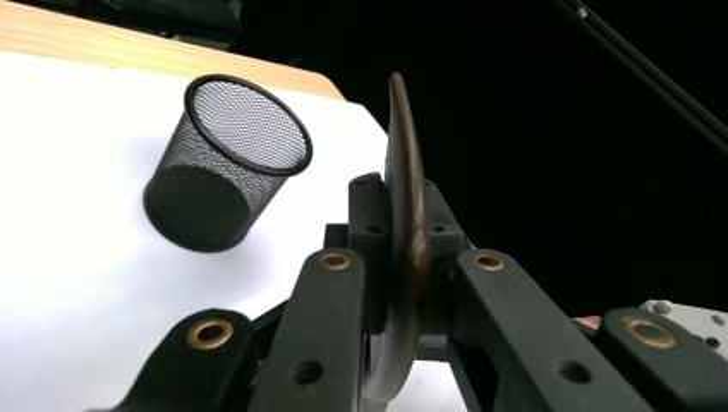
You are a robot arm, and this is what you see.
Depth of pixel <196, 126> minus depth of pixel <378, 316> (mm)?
~122 millimetres
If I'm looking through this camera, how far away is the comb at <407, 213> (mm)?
~82 millimetres
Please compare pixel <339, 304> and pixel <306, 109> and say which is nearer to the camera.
pixel <339, 304>
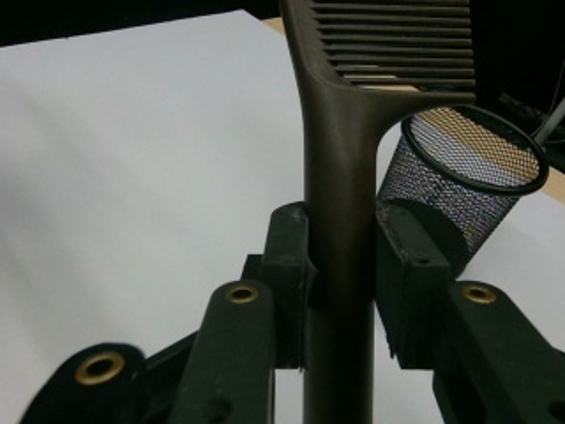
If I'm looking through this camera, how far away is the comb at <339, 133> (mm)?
~78 millimetres
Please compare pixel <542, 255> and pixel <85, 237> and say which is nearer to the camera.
pixel <85, 237>
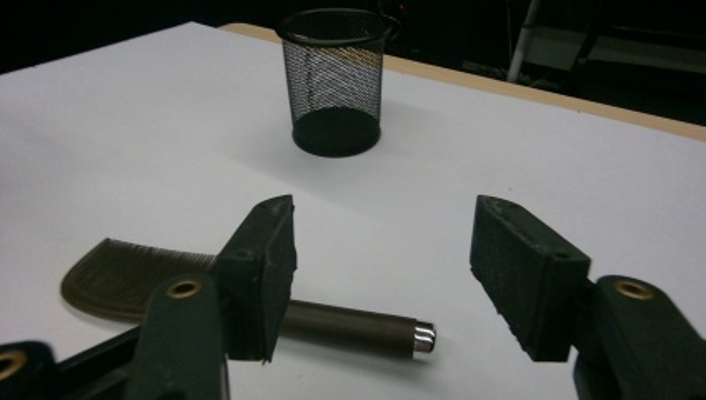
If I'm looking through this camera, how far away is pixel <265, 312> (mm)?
~73 millimetres
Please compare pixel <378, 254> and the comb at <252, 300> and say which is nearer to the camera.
the comb at <252, 300>
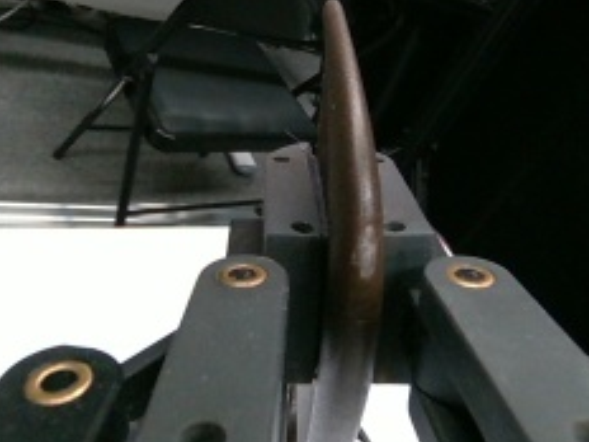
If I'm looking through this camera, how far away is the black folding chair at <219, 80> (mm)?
~1136 millimetres
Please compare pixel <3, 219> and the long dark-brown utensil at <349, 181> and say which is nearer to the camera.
the long dark-brown utensil at <349, 181>
